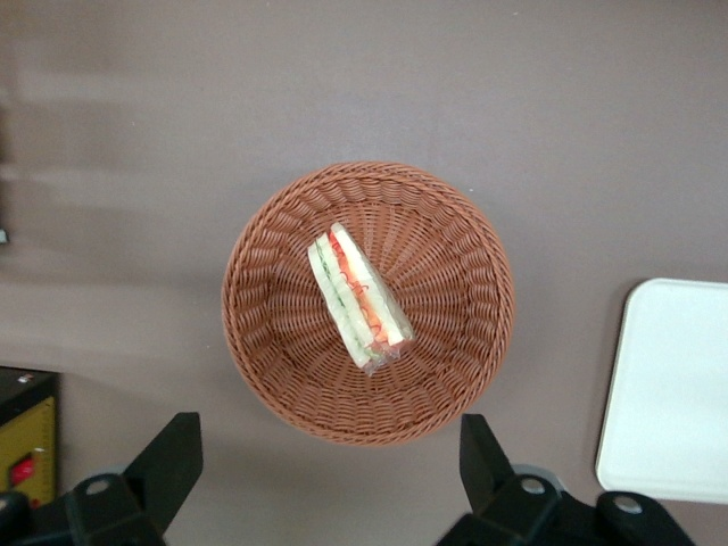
Along the horizontal axis, does the basket at (436, 250) sit right of the gripper?
[A] No [B] Yes
=> [B] Yes
Must the gripper travel right to line up horizontally with the sandwich at (375, 329), which stays where it is?
[A] No [B] Yes
=> [B] Yes
With this view, which vertical direction should the gripper go to avoid bumping into the basket at (436, 250)?
[A] down [B] up
=> [A] down
